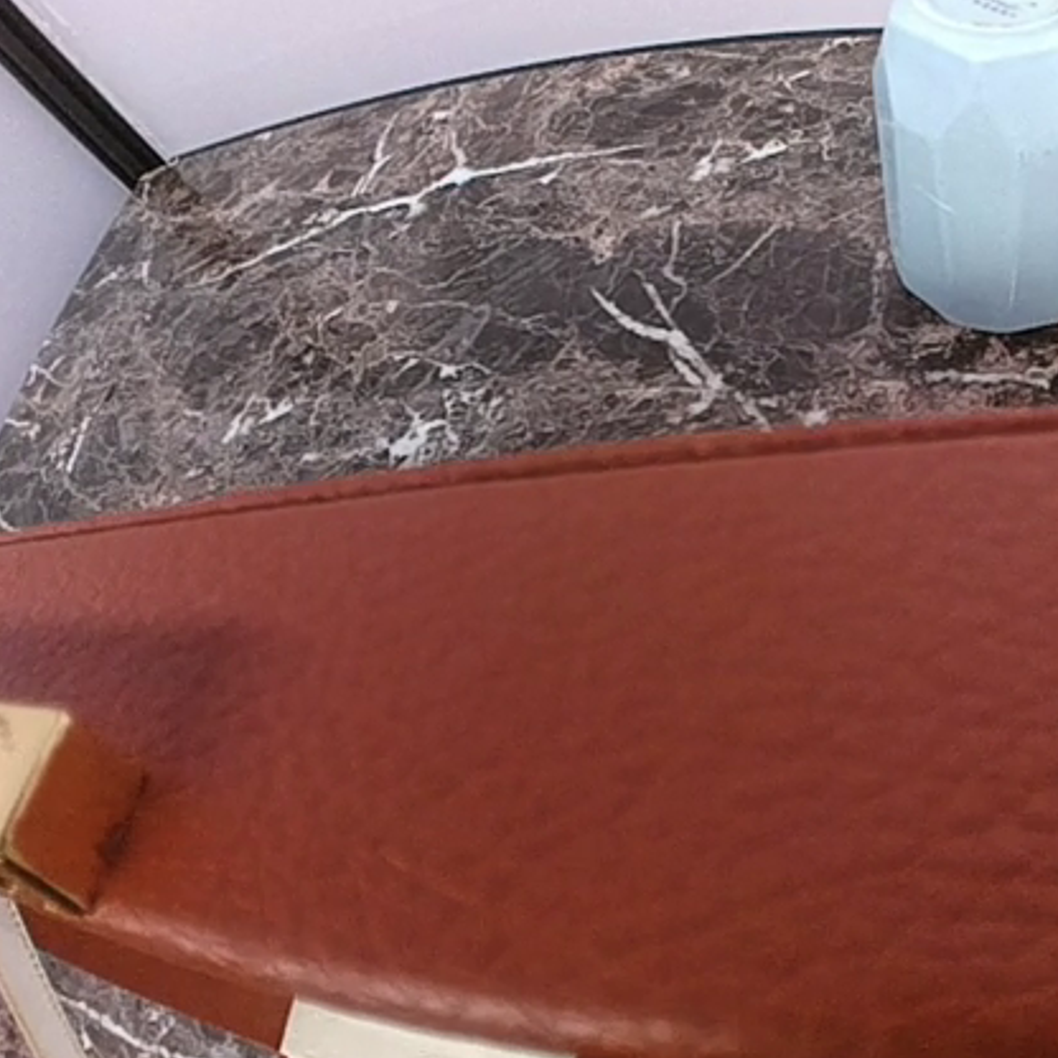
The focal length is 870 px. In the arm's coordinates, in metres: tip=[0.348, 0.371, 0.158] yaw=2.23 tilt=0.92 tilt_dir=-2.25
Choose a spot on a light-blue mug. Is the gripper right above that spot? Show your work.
Light-blue mug: at (1008, 148)
Where the gripper would land: (663, 1007)
Gap right in the image: about 0.082 m
Gap up in the image: about 0.197 m
Image right, in the arm's axes = (cos(yaw), sin(yaw)) = (cos(2.23), sin(2.23)) = (-0.612, 0.790)
Image up, in the arm's axes = (-sin(yaw), cos(yaw)) = (-0.790, -0.612)
Move = gap right * image right + gap up * image up = 0.082 * (-0.612, 0.790) + 0.197 * (-0.790, -0.612) = (-0.206, -0.056) m
New position = tip + move = (0.348, 0.371) + (-0.206, -0.056) = (0.142, 0.315) m
Distance to move = sqrt((-0.206)^2 + (-0.056)^2) = 0.213 m
Lined up (within 0.02 m)? 0.213 >= 0.02, so no
